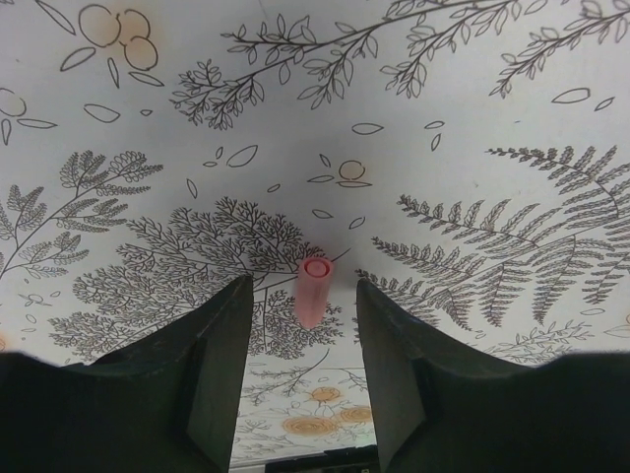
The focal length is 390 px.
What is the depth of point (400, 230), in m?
0.131
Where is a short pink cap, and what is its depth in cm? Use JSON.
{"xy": [316, 270], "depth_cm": 13.9}
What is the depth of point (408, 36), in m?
0.087
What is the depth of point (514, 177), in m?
0.114
